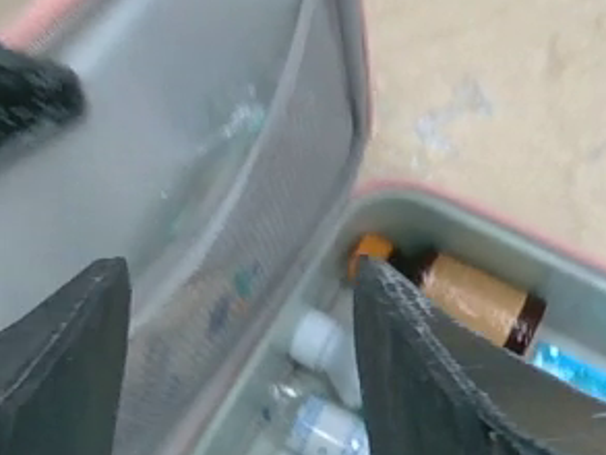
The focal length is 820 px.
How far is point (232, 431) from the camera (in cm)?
40.9
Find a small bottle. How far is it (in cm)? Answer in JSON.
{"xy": [487, 305], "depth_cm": 41.0}
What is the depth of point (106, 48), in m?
0.20
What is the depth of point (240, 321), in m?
0.35
